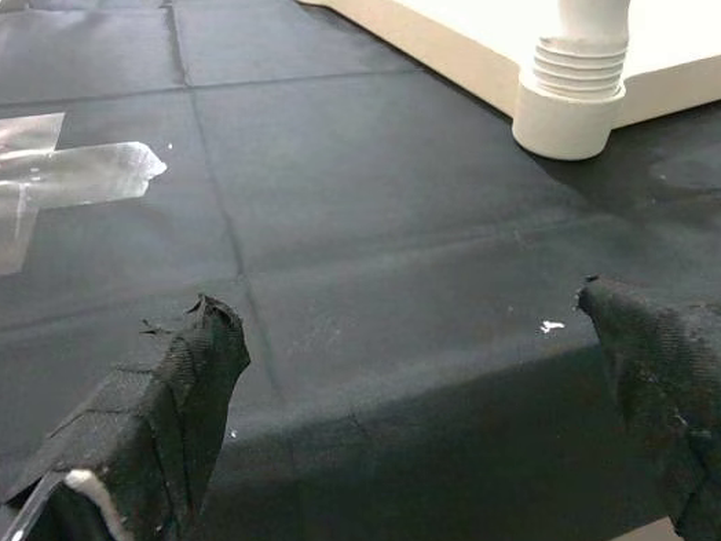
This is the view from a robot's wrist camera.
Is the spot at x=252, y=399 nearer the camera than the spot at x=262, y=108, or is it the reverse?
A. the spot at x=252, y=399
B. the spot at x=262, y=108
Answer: A
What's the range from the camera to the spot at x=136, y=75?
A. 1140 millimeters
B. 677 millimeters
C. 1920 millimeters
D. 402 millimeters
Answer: D
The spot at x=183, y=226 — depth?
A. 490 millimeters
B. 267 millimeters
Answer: B
